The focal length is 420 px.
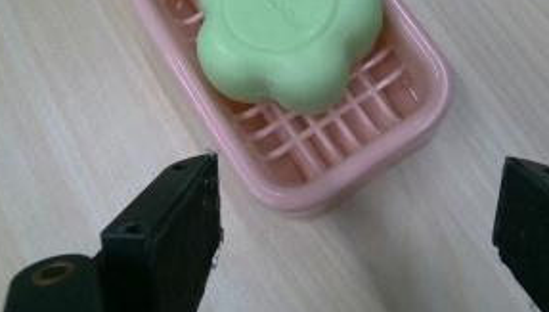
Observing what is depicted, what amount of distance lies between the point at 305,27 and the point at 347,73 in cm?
2.0

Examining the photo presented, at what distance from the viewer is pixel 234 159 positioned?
0.479 feet

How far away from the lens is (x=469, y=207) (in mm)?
162

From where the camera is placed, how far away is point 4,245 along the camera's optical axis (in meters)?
0.19

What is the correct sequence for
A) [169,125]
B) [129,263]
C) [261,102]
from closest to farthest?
1. [129,263]
2. [261,102]
3. [169,125]

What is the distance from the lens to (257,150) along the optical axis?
15.9cm

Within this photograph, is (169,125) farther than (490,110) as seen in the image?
Yes

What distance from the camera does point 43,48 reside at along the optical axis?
0.679 ft

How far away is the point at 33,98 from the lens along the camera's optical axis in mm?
203

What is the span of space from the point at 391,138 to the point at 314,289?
7.0cm

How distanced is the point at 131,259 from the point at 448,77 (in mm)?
118

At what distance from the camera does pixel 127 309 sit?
70 millimetres

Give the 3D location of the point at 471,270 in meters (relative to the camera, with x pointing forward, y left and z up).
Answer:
(0.158, -0.078, -0.046)

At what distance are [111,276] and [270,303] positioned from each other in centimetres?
11.1

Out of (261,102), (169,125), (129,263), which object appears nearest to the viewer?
(129,263)

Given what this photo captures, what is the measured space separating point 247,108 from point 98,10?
10.0 centimetres

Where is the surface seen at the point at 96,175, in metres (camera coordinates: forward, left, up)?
(0.191, 0.077, -0.008)

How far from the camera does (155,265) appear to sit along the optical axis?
68 mm

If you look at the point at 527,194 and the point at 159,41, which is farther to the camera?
the point at 159,41

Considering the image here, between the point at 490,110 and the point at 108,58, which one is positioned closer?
the point at 490,110

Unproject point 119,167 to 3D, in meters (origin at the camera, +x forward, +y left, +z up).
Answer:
(0.190, 0.067, -0.005)

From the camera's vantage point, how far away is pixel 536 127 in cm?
16.2

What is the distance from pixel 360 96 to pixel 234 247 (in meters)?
0.08
